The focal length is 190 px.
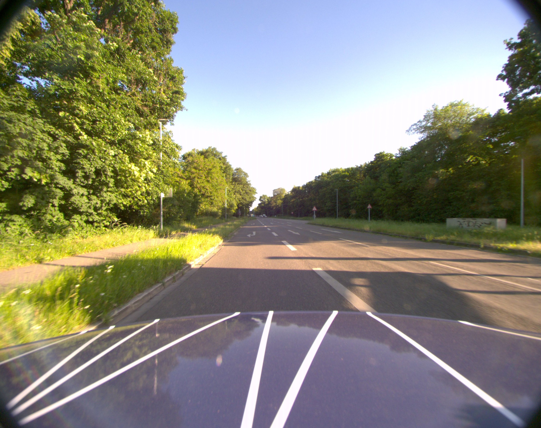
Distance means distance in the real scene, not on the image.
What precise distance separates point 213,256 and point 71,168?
6.99 meters

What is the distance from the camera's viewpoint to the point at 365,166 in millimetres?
55415

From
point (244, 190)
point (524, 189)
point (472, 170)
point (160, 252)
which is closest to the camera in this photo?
point (160, 252)

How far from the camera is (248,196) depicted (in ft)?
224

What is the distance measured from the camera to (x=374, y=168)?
159 ft

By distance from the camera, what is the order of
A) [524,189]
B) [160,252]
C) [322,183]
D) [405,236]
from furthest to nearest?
[322,183]
[524,189]
[405,236]
[160,252]

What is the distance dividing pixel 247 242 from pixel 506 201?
26381 millimetres

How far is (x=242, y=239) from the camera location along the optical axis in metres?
13.8

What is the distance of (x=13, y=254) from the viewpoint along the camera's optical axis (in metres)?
5.94

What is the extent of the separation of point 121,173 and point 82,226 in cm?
345

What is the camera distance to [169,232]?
14.3 meters

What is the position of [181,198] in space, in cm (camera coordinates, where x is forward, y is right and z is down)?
(1904, -903, -179)

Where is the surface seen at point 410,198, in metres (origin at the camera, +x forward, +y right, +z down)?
(31.77, 23.29, -3.00)

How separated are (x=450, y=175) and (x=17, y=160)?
38574 millimetres

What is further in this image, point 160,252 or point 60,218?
point 60,218

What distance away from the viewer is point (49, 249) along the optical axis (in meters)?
6.82

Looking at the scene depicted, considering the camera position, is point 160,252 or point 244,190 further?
point 244,190

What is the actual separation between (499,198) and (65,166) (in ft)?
116

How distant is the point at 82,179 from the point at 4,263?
423 cm

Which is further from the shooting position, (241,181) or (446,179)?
(241,181)

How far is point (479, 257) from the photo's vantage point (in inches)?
259

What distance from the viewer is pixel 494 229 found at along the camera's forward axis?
916cm

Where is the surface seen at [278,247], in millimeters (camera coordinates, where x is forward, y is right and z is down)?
(9756, 336, 1608)
